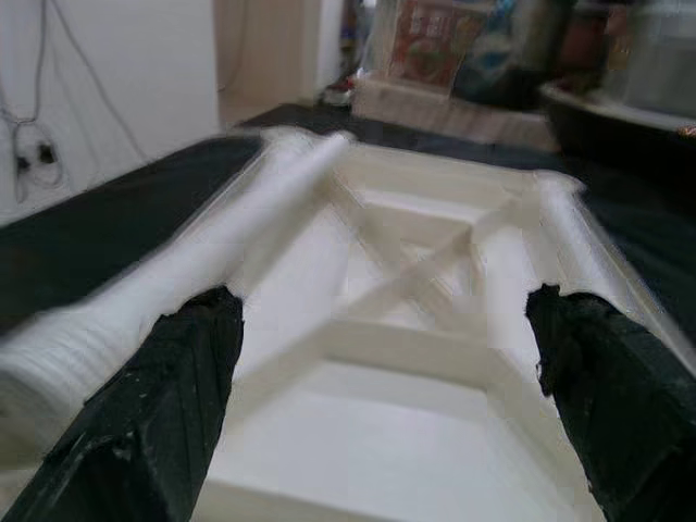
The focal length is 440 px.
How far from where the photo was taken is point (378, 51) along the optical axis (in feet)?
3.166

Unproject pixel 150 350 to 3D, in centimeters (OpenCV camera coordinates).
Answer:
(-3.3, 1.5, 7.3)

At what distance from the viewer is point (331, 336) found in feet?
0.774

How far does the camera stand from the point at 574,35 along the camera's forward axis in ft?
2.869

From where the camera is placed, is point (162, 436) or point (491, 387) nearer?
point (162, 436)

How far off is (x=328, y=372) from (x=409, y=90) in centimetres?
86.4

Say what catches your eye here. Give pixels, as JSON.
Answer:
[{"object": "ribbed underside", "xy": [402, 326]}]

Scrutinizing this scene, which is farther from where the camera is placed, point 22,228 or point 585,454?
point 22,228

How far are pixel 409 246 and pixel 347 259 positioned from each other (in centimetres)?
5.3

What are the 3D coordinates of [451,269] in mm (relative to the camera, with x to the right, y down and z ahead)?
(76, 8, 319)

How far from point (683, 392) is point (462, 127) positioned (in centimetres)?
96.9

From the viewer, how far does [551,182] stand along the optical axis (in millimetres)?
425

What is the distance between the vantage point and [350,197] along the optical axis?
0.364 meters

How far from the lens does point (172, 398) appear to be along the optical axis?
0.067m

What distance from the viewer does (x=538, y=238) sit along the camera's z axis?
37.4cm

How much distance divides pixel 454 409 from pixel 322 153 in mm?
255

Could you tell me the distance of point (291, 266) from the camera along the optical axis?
0.300 meters

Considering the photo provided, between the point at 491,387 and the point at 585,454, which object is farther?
the point at 491,387
